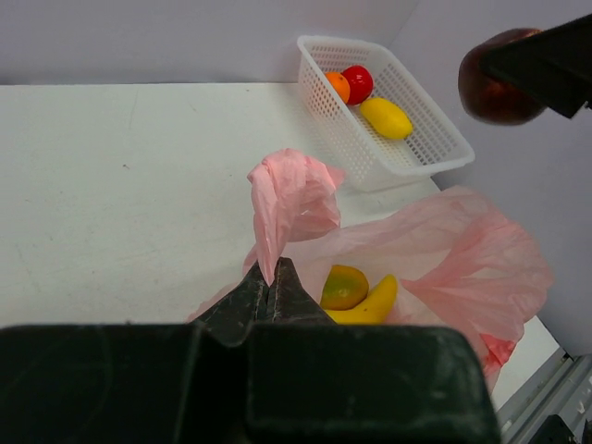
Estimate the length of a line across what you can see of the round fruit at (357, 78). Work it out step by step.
Real size ≈ 7.2 cm
Opposite edges: (355, 66), (361, 101)
Apparent size = √((361 − 355)² + (101 − 66)²) = 36 px
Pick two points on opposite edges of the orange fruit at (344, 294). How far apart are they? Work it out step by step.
Real size ≈ 5.4 cm
Opposite edges: (341, 309), (350, 267)
Apparent size = √((350 − 341)² + (309 − 267)²) = 43 px
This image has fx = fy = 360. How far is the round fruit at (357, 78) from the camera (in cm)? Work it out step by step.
Distance = focal length × real size / apparent size = 360 × 7.2 / 36 = 72.0 cm
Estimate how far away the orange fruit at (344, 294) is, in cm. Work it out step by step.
Distance = focal length × real size / apparent size = 360 × 5.4 / 43 = 45.2 cm
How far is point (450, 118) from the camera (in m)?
0.77
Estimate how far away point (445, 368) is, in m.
0.03
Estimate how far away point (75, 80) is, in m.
0.56
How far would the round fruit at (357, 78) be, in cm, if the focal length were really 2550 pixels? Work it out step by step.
Distance = focal length × real size / apparent size = 2550 × 7.2 / 36 = 510.0 cm
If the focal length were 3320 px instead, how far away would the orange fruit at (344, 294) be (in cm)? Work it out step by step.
Distance = focal length × real size / apparent size = 3320 × 5.4 / 43 = 416.9 cm
